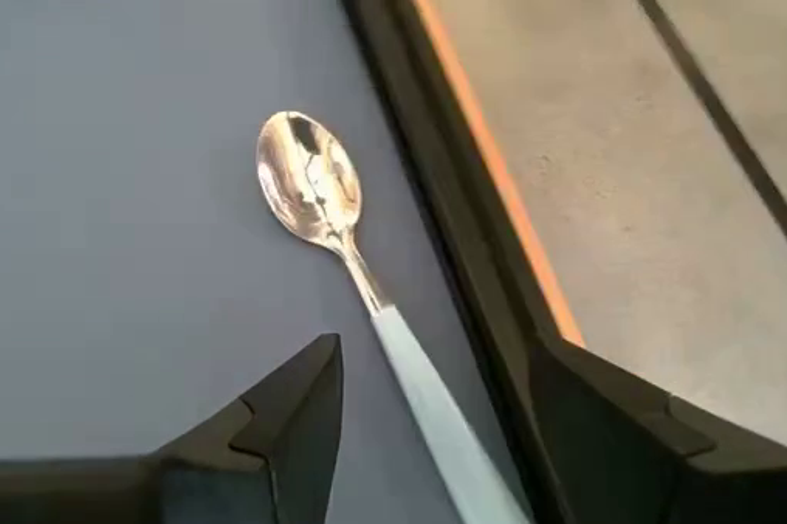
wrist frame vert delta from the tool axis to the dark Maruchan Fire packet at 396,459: Can't see any dark Maruchan Fire packet
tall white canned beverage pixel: Not in frame
